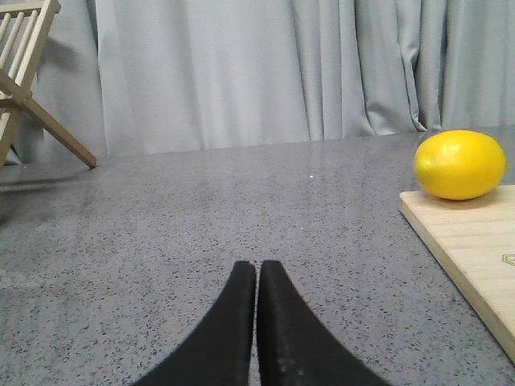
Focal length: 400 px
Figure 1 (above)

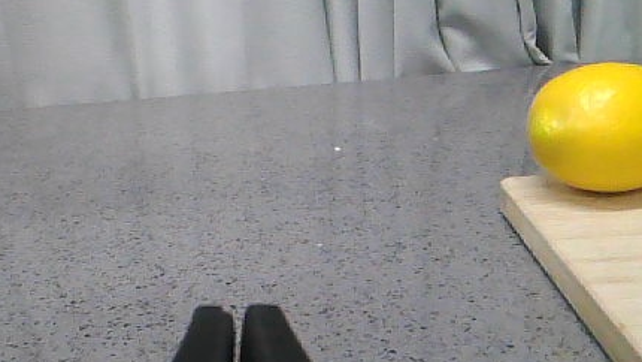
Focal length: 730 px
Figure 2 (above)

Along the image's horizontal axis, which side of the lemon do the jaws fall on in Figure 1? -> left
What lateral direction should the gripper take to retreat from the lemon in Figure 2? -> left
